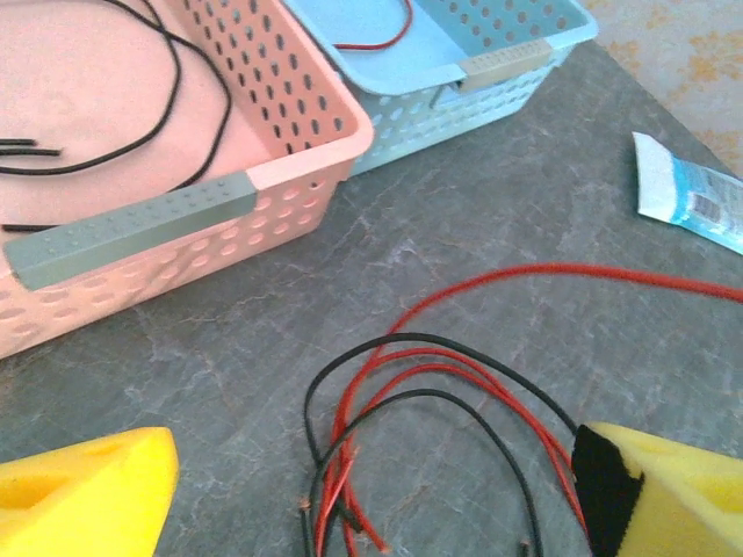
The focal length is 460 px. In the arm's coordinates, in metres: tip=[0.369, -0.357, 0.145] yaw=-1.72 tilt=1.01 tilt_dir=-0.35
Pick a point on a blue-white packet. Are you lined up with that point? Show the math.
Blue-white packet: pixel (685, 194)
Spot straight below the gripper: (287, 500)
Error right in the picture ≈ 0.287 m
Error up in the picture ≈ 0.220 m
Picture right, in the arm's axes = (cos(yaw), sin(yaw)) = (cos(-1.72), sin(-1.72)) = (-0.149, -0.989)
Picture up, in the arm's axes = (-sin(yaw), cos(yaw)) = (0.989, -0.149)
Move = error right * picture right + error up * picture up = 0.287 * (-0.149, -0.989) + 0.220 * (0.989, -0.149) = (0.175, -0.317) m
New position = tip + move = (0.369, -0.357) + (0.175, -0.317) = (0.544, -0.674) m
Length of the move = sqrt(0.175^2 + (-0.317)^2) = 0.362 m
Lined up (within 0.02 m)? 0.362 >= 0.02, so no
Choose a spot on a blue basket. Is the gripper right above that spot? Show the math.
Blue basket: pixel (470, 60)
Spot straight below the gripper: (287, 500)
Error right in the picture ≈ 0.067 m
Error up in the picture ≈ 0.206 m
Picture right, in the arm's axes = (cos(yaw), sin(yaw)) = (cos(-1.72), sin(-1.72)) = (-0.149, -0.989)
Picture up, in the arm's axes = (-sin(yaw), cos(yaw)) = (0.989, -0.149)
Move = error right * picture right + error up * picture up = 0.067 * (-0.149, -0.989) + 0.206 * (0.989, -0.149) = (0.194, -0.097) m
New position = tip + move = (0.369, -0.357) + (0.194, -0.097) = (0.563, -0.454) m
Length of the move = sqrt(0.194^2 + (-0.097)^2) = 0.217 m
Lined up (within 0.02 m)? 0.217 >= 0.02, so no
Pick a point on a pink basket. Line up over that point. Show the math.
Pink basket: pixel (297, 132)
Spot straight below the gripper: (287, 500)
Error right in the picture ≈ -0.016 m (measured parallel to the ground, though from here the point appears right of the landing spot)
Error up in the picture ≈ 0.179 m
Picture right, in the arm's axes = (cos(yaw), sin(yaw)) = (cos(-1.72), sin(-1.72)) = (-0.149, -0.989)
Picture up, in the arm's axes = (-sin(yaw), cos(yaw)) = (0.989, -0.149)
Move = error right * picture right + error up * picture up = -0.016 * (-0.149, -0.989) + 0.179 * (0.989, -0.149) = (0.179, -0.011) m
New position = tip + move = (0.369, -0.357) + (0.179, -0.011) = (0.548, -0.368) m
Length of the move = sqrt(0.179^2 + (-0.011)^2) = 0.179 m
Lined up before moving (within 0.02 m)? 0.179 >= 0.02, so no
